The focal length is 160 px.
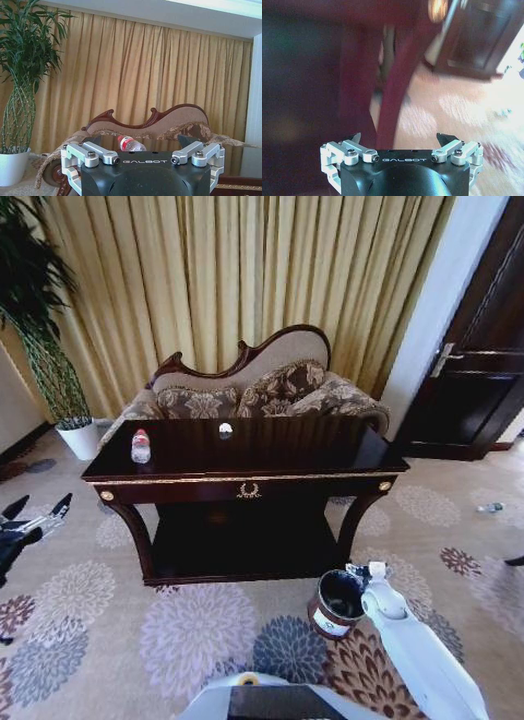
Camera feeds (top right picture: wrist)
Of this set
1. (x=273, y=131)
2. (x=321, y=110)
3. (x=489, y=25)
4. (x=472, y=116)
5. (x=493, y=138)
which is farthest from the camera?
(x=489, y=25)

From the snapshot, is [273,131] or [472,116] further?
[472,116]

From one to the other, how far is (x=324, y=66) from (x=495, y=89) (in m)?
2.11

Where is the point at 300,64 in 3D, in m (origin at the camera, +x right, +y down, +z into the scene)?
(-0.355, -0.138, 0.621)

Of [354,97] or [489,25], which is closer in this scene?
[354,97]

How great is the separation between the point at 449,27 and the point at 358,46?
1.39 m

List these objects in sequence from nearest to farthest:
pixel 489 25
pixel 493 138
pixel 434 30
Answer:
pixel 434 30
pixel 493 138
pixel 489 25

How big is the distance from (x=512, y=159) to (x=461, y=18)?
1400mm

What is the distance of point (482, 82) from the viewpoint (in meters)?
2.16

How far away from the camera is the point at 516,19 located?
1.74 metres

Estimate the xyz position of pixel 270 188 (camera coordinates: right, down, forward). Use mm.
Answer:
(-414, 310, 548)

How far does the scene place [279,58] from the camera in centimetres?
57.3

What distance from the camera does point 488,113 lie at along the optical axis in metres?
1.50

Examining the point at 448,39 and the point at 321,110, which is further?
the point at 448,39

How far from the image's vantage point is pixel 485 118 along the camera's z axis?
1410 mm

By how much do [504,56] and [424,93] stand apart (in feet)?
4.25

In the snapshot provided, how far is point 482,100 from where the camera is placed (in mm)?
1703

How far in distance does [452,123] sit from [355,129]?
30.21 inches

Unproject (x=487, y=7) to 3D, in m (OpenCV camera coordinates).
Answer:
(0.998, -0.944, 1.639)

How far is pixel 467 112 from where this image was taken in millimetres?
1424

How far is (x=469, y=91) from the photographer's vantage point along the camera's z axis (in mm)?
1820

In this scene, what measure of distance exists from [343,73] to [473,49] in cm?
171.6

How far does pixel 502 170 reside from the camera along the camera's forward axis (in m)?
0.96
